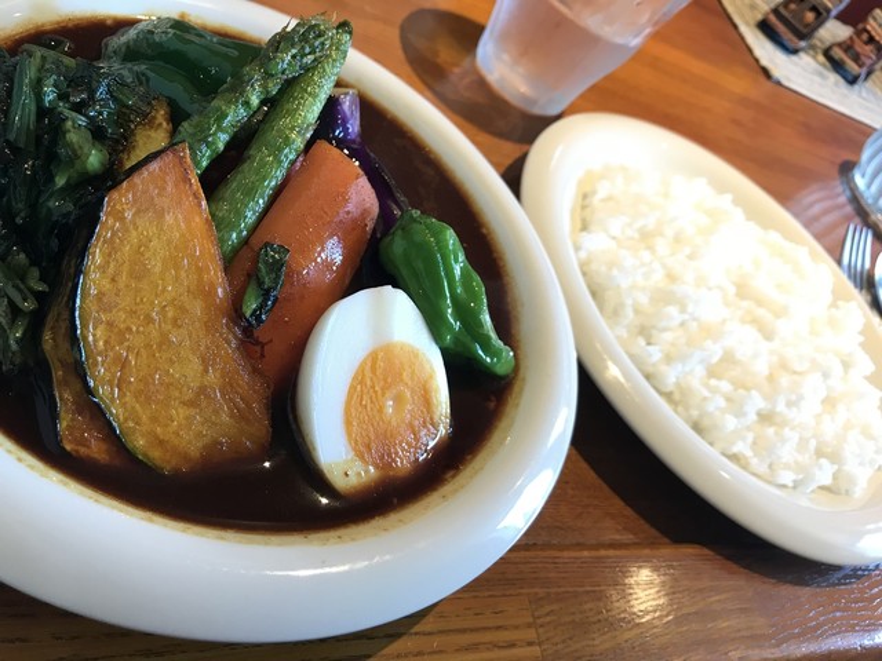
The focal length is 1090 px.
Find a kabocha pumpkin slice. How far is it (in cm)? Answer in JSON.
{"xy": [168, 327], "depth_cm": 26.5}
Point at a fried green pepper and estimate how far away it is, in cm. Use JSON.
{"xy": [445, 289], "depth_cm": 32.1}
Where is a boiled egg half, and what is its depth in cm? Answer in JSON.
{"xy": [372, 391], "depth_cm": 29.5}
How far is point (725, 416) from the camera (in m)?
0.37
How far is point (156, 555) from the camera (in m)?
0.24
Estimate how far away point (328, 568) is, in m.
0.26
